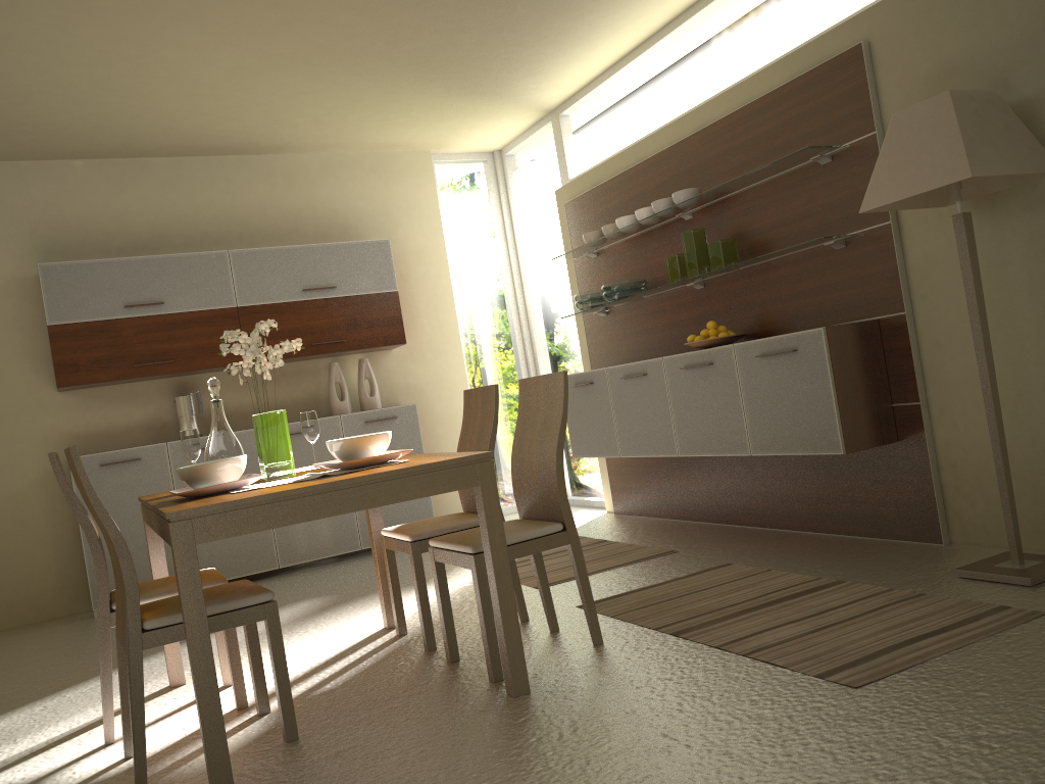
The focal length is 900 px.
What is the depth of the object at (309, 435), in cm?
372.6
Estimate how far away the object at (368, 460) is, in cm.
319.6
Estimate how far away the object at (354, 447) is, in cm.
319.7
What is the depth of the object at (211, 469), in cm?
306.2
